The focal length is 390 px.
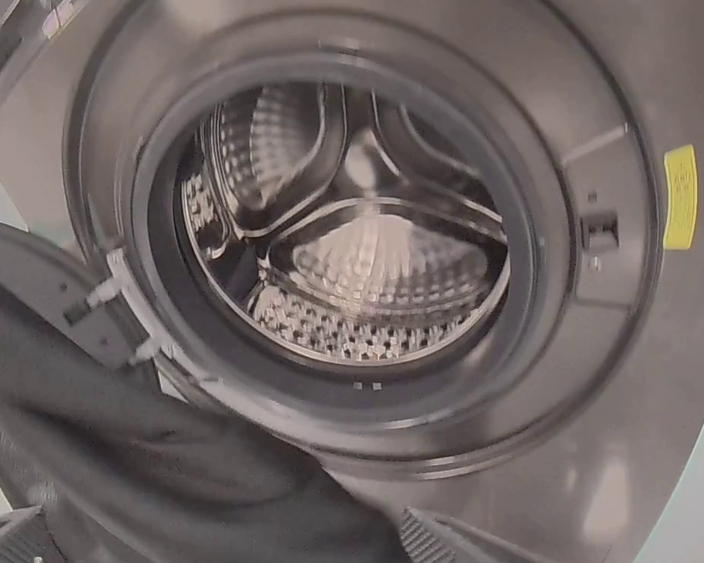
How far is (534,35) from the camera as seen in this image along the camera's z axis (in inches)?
7.09

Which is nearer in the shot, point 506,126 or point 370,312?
point 506,126

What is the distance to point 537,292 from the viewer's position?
0.820ft

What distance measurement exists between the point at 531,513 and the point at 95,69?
1.790 ft

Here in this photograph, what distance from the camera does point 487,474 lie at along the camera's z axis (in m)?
0.345

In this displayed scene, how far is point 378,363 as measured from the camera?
40.6 centimetres

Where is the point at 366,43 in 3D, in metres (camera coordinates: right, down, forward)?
(0.014, -0.126, 0.200)

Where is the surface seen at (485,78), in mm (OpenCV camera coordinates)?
(74, -104, 201)

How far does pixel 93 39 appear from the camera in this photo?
0.208m

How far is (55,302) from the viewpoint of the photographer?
0.921ft

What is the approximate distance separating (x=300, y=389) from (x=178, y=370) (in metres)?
0.141

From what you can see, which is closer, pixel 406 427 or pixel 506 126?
pixel 506 126

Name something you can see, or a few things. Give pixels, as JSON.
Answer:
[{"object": "cloth", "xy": [169, 522]}]

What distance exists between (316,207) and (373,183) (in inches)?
3.66

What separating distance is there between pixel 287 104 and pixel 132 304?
0.342m

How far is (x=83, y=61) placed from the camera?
21.8 centimetres

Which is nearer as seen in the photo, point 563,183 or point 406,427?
point 563,183

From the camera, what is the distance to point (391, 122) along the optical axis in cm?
48.2
